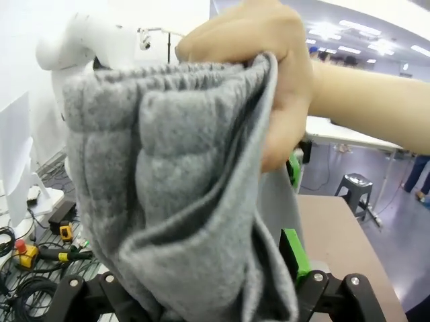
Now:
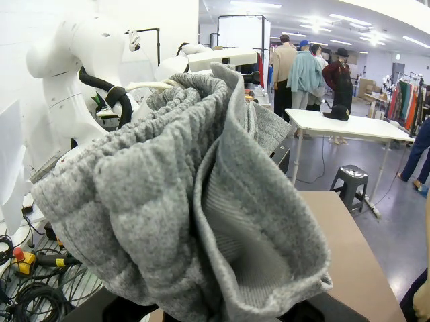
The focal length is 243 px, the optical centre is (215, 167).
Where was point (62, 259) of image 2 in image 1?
[65, 254]
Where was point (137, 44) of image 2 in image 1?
[147, 43]
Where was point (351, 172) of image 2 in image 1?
[356, 180]
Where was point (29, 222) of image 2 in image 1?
[33, 215]
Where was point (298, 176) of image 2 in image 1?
[303, 182]
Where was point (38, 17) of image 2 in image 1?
[49, 11]
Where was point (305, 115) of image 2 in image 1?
[313, 121]
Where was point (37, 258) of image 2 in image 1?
[40, 252]
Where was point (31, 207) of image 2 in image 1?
[35, 200]
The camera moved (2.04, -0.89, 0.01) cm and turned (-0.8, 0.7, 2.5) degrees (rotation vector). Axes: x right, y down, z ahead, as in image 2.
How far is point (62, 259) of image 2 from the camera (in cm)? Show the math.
Match in image 1: (65, 254)
Lens distortion: too large to triangulate
Depth ≈ 62.4 cm
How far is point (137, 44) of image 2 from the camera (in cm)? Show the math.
Match in image 1: (147, 43)
Lens distortion: too large to triangulate
Depth ≈ 218.9 cm
